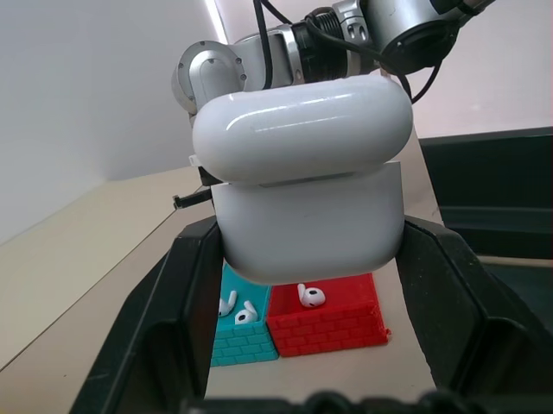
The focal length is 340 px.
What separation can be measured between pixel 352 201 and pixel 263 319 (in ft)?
0.512

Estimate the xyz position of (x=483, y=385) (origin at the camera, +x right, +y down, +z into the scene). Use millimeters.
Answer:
(40, 34, 64)

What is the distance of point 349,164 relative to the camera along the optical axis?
0.078 m

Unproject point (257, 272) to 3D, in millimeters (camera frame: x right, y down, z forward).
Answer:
(-5, 17, 91)

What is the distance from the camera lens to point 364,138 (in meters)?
0.073

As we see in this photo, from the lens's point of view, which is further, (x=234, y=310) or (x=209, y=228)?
(x=234, y=310)

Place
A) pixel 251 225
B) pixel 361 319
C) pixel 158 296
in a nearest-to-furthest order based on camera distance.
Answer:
pixel 158 296 < pixel 251 225 < pixel 361 319

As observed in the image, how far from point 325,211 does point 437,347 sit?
0.039 m

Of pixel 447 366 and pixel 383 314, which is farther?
pixel 383 314

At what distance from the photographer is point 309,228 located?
0.286 ft

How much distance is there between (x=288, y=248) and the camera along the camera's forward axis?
8.9 cm

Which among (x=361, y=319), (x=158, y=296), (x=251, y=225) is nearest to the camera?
(x=158, y=296)

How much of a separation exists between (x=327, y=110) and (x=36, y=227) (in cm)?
81.6

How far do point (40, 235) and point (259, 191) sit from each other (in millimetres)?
717

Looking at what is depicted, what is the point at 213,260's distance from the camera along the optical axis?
8.6 centimetres

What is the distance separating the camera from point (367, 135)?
0.239ft

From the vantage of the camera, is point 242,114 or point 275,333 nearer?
point 242,114

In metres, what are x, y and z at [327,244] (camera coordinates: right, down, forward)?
(0.013, 0.009, 0.088)

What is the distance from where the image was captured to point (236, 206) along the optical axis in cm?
8.6

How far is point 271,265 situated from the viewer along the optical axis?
3.54 inches

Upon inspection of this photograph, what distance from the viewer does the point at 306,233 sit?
0.288 ft

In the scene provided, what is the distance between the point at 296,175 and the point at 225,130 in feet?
0.063

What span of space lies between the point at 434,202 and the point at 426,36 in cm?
16.0
